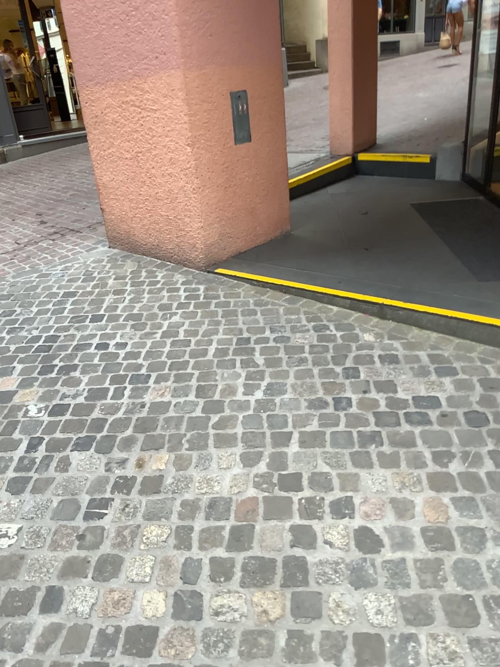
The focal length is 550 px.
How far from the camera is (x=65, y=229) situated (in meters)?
4.67

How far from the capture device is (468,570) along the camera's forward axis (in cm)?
160

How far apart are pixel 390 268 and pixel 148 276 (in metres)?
1.51

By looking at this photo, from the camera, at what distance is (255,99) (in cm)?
354

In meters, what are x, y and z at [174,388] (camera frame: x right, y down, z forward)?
(-0.33, 0.28, 2.47)

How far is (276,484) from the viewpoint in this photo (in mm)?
1939

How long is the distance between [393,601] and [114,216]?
10.3 ft

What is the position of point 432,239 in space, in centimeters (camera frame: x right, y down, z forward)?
(122, -58, 369)

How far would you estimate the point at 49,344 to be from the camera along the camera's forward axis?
290cm

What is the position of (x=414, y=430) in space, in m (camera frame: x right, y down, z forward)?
(0.63, 0.40, 2.11)

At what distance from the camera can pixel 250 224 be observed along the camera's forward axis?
3.79m

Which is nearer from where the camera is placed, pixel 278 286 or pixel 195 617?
pixel 195 617

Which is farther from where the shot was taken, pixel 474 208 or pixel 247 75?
pixel 474 208

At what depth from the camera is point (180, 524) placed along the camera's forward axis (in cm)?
184

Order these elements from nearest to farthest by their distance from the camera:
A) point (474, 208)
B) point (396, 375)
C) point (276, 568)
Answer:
point (276, 568), point (396, 375), point (474, 208)

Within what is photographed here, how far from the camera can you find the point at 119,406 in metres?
2.39

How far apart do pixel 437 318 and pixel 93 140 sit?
253cm

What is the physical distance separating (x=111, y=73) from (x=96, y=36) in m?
0.23

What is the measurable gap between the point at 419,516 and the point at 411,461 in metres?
0.24

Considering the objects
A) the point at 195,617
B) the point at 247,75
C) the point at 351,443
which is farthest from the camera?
the point at 247,75

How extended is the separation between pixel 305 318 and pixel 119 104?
71.5 inches

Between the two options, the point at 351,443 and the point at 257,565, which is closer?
the point at 257,565

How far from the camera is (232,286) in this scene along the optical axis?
3.32 m
